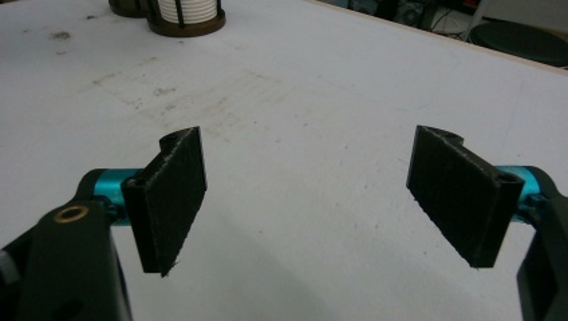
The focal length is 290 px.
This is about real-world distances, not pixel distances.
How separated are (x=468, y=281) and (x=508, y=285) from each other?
0.072 ft

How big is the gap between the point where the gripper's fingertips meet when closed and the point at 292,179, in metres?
0.101

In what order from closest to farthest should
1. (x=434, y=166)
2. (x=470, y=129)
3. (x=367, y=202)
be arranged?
(x=434, y=166)
(x=367, y=202)
(x=470, y=129)

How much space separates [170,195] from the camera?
0.084 metres

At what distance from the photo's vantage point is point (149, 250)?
0.246 feet

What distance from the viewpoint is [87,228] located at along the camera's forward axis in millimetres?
63

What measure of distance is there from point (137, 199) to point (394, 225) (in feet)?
0.534

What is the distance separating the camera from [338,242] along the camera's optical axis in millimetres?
178

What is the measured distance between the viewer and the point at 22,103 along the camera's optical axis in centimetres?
26.9

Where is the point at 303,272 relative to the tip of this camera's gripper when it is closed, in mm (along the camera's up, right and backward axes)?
(-55, 3, -52)

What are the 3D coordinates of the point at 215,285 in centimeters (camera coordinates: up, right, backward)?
(-6.8, -3.7, -15.8)

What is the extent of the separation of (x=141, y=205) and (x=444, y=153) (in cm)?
9.0

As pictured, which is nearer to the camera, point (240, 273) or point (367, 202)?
point (240, 273)

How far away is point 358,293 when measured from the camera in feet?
0.516

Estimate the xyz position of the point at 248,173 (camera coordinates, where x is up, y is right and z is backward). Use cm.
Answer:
(-0.9, -2.6, -21.7)

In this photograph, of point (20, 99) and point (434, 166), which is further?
point (20, 99)

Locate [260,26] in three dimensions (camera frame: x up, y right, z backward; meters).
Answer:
(0.194, -0.032, -0.415)

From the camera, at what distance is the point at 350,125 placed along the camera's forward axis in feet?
0.855

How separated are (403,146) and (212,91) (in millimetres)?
189

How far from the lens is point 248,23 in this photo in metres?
0.422

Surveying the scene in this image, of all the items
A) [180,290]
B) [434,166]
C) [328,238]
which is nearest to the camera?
[434,166]

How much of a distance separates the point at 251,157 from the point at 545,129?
26.9 centimetres

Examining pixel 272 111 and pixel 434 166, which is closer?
pixel 434 166

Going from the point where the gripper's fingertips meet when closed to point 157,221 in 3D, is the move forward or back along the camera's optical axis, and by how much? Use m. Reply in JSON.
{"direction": "back", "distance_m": 0.037}

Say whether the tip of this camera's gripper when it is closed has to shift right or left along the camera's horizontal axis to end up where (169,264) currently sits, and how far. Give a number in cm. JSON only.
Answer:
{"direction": "left", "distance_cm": 4.1}

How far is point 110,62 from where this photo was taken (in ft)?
1.081

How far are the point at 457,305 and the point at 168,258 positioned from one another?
0.154m
